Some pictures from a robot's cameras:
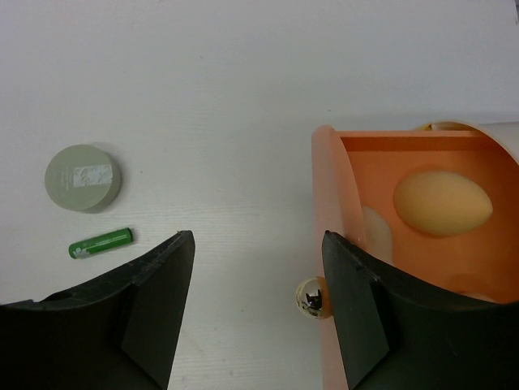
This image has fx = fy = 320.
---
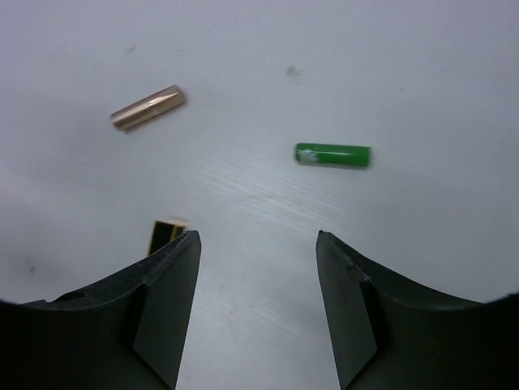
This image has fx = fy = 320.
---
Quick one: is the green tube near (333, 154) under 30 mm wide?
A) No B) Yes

B

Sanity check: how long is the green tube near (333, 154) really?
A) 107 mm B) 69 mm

B

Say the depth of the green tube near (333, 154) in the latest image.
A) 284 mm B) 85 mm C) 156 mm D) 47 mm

A

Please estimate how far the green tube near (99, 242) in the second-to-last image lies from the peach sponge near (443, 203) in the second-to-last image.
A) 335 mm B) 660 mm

A

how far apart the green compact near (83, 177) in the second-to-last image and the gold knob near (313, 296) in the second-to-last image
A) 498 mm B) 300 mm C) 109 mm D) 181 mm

B

